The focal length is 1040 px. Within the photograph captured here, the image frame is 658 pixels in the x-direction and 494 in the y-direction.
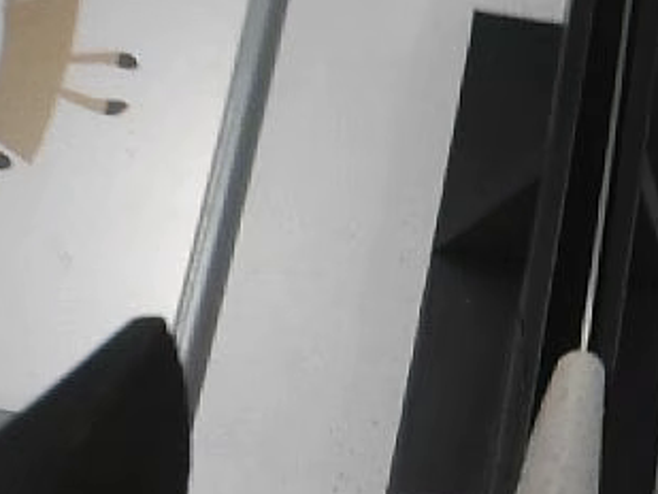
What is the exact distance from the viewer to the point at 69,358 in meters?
0.337

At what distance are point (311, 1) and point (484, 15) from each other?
58 mm

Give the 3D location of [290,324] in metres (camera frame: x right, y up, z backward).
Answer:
(-0.012, -0.024, -0.334)

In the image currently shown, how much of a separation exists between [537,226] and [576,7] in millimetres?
47

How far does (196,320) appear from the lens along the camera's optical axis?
1.095 feet

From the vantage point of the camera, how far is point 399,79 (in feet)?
1.122

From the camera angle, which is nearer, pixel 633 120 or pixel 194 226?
pixel 633 120

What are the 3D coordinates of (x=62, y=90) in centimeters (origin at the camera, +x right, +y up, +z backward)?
(-8.5, 5.1, -35.1)

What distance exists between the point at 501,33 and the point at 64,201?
15.0 centimetres

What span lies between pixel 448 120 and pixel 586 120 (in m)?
0.133

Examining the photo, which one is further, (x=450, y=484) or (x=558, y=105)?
(x=450, y=484)

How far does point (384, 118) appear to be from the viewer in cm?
34.1

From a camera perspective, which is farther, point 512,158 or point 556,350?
point 512,158

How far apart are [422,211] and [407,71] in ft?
0.156

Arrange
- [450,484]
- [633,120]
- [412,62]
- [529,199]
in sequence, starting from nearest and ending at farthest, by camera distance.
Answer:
[633,120] → [529,199] → [450,484] → [412,62]

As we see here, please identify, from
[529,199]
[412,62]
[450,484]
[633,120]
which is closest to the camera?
[633,120]

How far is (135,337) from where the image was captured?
0.370ft

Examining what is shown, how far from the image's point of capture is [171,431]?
0.389ft

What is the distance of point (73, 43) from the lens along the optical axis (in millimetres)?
353

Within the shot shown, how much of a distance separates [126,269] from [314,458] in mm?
83

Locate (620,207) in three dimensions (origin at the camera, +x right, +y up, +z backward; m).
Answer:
(0.057, 0.008, -0.199)

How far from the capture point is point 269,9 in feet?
1.137

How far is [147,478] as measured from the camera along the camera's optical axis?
111 millimetres
